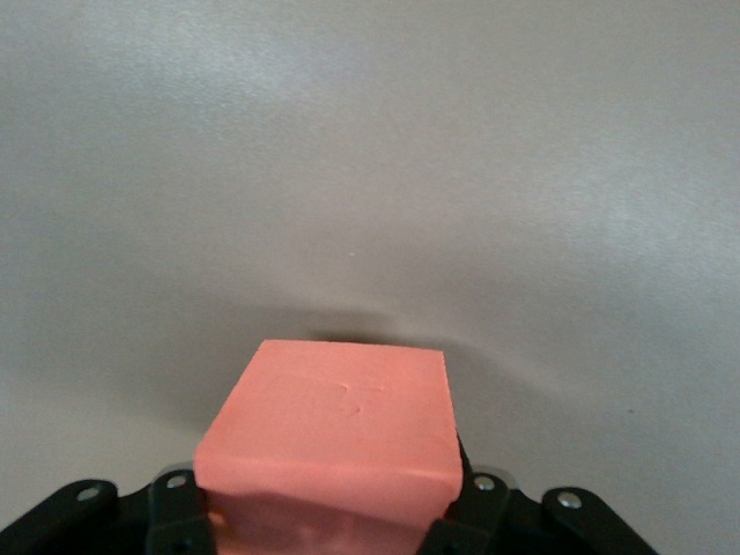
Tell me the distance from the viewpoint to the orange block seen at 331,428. Maybe 111 mm.
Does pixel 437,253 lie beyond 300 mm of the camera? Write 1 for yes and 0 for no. 0
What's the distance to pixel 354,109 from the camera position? Roughly 167 mm from the viewpoint.
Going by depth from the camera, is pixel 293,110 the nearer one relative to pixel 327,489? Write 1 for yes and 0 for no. 0
